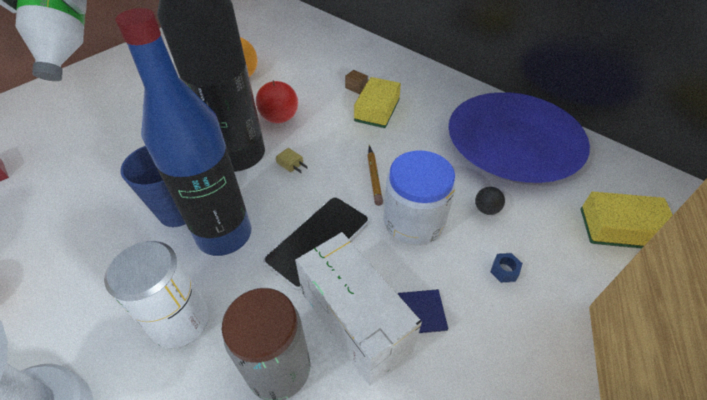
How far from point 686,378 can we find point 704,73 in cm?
44.2

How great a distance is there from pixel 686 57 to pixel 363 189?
466 mm

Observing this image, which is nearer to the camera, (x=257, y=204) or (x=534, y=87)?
(x=257, y=204)

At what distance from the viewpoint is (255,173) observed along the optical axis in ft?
2.119

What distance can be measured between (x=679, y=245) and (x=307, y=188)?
0.441m

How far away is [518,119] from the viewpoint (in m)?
0.720

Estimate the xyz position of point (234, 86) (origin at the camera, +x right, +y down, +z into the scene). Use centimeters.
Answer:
(-15.5, -14.9, 54.8)

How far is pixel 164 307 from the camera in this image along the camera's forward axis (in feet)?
1.326

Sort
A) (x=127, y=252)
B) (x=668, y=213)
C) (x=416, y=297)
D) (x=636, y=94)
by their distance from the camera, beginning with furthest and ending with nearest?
1. (x=636, y=94)
2. (x=668, y=213)
3. (x=416, y=297)
4. (x=127, y=252)

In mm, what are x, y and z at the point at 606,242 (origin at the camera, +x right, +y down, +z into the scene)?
(333, 55, 552)

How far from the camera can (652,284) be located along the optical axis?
0.378 metres

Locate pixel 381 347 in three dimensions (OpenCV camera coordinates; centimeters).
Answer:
(2.6, 13.8, 39.0)

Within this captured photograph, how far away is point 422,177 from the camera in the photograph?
50.1 centimetres

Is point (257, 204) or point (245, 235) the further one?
point (257, 204)

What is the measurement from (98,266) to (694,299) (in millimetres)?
628

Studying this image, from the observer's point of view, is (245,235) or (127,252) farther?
(245,235)

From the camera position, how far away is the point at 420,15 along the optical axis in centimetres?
81.0

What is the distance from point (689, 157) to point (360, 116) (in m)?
0.503

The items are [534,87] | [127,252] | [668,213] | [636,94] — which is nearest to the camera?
[127,252]

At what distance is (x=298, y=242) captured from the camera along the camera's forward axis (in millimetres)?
553

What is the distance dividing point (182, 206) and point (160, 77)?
15.7 centimetres

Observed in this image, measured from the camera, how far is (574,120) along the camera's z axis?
2.248 ft

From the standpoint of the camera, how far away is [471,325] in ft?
1.592
